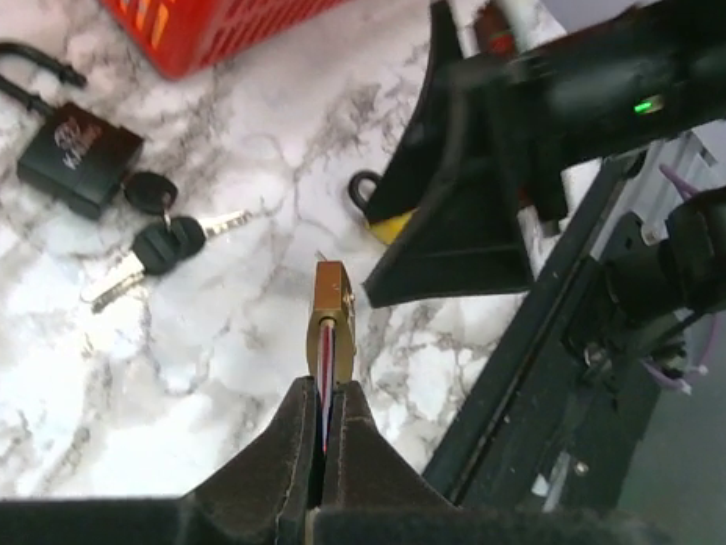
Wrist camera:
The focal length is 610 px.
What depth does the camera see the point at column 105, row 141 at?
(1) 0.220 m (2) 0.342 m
2
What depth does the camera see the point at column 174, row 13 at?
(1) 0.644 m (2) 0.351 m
2
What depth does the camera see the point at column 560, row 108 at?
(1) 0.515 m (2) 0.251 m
2
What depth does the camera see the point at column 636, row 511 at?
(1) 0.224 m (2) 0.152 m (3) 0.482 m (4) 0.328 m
3
